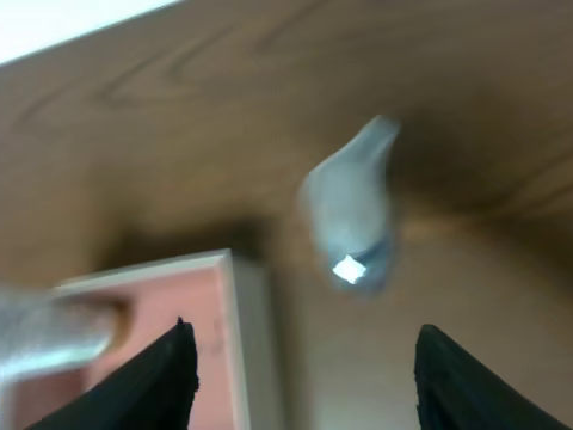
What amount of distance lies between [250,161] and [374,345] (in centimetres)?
20.6

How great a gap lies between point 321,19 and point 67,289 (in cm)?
35.3

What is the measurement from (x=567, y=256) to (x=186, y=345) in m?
0.32

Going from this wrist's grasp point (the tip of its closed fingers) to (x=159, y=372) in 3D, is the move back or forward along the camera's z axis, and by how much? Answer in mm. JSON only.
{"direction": "back", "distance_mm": 20}

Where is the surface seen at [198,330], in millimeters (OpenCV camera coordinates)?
(-79, 104, 353)

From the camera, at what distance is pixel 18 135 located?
47.7 centimetres

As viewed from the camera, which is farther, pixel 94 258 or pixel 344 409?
pixel 94 258

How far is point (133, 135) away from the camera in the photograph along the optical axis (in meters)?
0.43

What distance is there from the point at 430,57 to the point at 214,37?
238mm

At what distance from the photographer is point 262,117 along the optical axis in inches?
15.65

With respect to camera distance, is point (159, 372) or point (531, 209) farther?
point (531, 209)

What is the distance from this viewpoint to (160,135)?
0.42 meters

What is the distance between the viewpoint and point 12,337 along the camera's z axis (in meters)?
0.27

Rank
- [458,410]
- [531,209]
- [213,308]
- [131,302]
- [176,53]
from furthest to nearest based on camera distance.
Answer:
[176,53], [131,302], [213,308], [531,209], [458,410]

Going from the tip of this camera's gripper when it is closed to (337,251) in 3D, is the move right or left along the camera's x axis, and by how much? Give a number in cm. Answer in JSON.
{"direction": "right", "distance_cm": 2.5}

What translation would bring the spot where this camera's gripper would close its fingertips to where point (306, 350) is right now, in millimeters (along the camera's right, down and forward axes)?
(12, 80, 232)

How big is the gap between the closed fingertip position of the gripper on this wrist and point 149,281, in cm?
23.5

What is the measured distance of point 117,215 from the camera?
0.41m

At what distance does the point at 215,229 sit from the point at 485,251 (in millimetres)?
242

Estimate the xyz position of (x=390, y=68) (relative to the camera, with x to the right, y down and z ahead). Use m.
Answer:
(0.103, -0.143, 0.374)

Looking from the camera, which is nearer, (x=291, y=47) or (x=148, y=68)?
(x=291, y=47)

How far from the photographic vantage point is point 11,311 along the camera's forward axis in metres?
0.27

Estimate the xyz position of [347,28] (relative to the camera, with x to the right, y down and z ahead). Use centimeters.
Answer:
(6.4, -19.5, 39.9)

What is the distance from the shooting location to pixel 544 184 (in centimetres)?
30.9

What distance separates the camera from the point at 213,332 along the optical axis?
34.9cm

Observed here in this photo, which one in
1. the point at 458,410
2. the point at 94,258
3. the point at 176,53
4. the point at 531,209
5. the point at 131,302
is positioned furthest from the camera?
the point at 176,53

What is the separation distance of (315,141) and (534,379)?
0.874 ft
